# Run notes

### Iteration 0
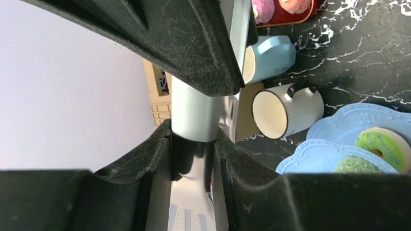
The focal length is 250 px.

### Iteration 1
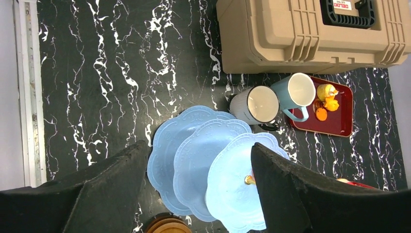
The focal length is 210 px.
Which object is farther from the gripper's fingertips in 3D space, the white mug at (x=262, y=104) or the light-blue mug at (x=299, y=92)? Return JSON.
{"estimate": "light-blue mug"}

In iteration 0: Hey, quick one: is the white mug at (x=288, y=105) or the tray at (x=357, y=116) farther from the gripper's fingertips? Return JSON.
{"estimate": "tray"}

